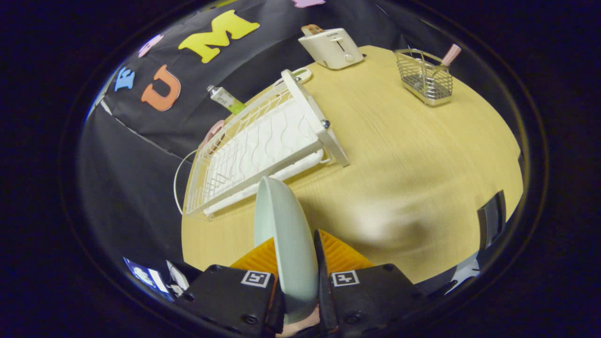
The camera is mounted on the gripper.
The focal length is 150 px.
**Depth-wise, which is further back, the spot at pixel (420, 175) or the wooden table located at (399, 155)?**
the wooden table located at (399, 155)

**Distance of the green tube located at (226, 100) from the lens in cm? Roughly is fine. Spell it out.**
forty-two centimetres

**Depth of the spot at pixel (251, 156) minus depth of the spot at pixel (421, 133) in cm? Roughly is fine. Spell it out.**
seventeen centimetres

